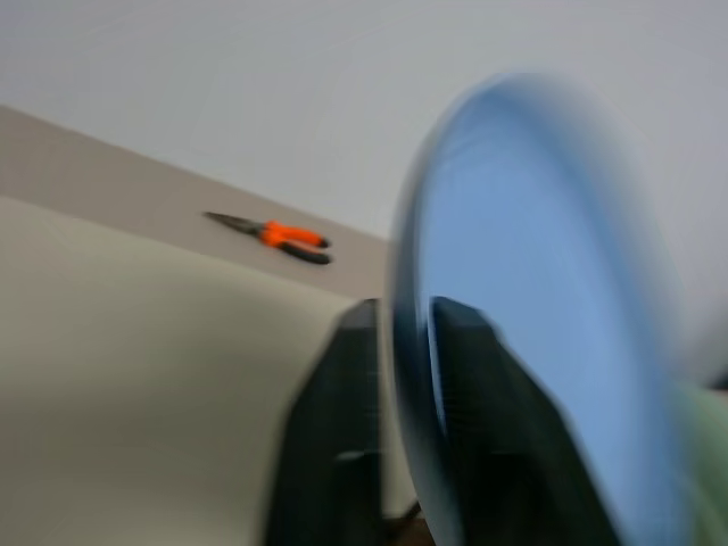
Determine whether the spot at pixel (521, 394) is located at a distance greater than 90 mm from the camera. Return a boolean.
false

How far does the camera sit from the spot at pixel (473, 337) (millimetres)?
Maybe 77 mm.

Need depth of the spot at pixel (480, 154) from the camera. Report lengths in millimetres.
Somewhere near 160 mm.

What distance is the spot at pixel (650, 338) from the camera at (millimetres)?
The camera is 224 mm from the spot at pixel (650, 338).

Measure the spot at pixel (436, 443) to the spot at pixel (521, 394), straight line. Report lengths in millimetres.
Somewhere around 17 mm.

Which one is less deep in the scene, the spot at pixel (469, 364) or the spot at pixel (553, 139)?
The nearer one is the spot at pixel (469, 364).

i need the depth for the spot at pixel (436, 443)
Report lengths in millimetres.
It's roughly 76 mm from the lens.

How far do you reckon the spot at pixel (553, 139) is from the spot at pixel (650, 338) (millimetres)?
Roughly 114 mm.

